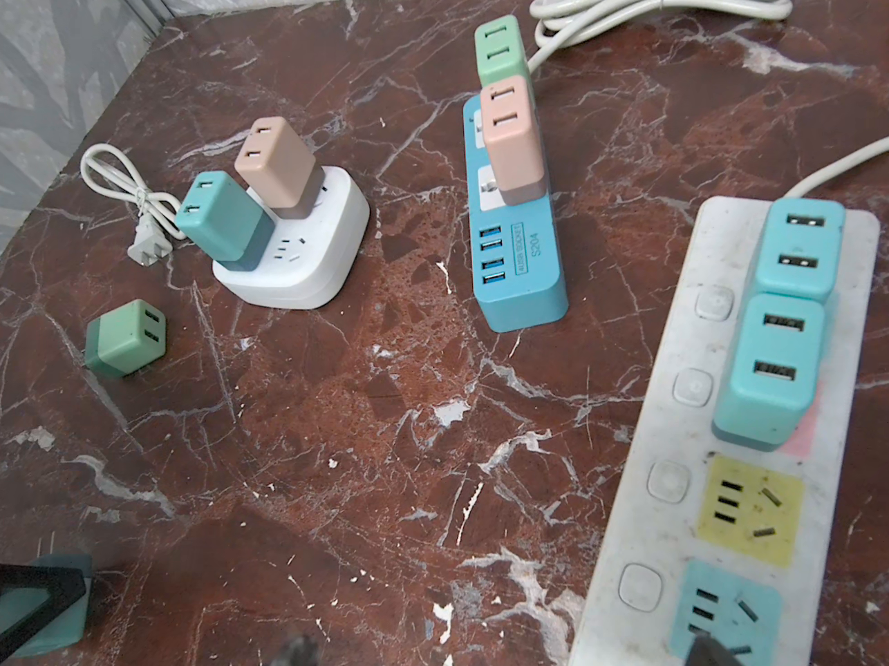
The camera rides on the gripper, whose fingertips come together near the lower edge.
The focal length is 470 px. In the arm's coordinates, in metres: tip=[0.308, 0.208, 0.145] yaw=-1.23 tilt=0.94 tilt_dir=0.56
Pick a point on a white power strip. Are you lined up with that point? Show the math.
White power strip: at (653, 533)
Going straight down, the gripper lands at: (566, 642)
Gap right in the image ≈ 0.039 m
Gap up in the image ≈ 0.038 m
Image right, in the arm's axes = (cos(yaw), sin(yaw)) = (cos(-1.23), sin(-1.23)) = (0.334, -0.942)
Image up, in the arm's axes = (-sin(yaw), cos(yaw)) = (0.942, 0.334)
Move = gap right × image right + gap up × image up = 0.039 × (0.334, -0.942) + 0.038 × (0.942, 0.334) = (0.049, -0.024) m
Target = tip + move = (0.308, 0.208) + (0.049, -0.024) = (0.357, 0.184) m
Length of the move = √(0.049² + (-0.024)²) = 0.055 m
Lined up (within 0.02 m)? 0.055 ≥ 0.02, so no
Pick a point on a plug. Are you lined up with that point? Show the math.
Plug: at (57, 613)
Going straight down, the gripper lands at: (566, 642)
Gap right in the image ≈ -0.277 m
Gap up in the image ≈ 0.012 m
Image right, in the arm's axes = (cos(yaw), sin(yaw)) = (cos(-1.23), sin(-1.23)) = (0.334, -0.942)
Image up, in the arm's axes = (-sin(yaw), cos(yaw)) = (0.942, 0.334)
Move = gap right × image right + gap up × image up = -0.277 × (0.334, -0.942) + 0.012 × (0.942, 0.334) = (-0.081, 0.265) m
Target = tip + move = (0.308, 0.208) + (-0.081, 0.265) = (0.227, 0.473) m
Length of the move = √((-0.081)² + 0.265²) = 0.277 m
Lined up (within 0.02 m)? 0.277 ≥ 0.02, so no
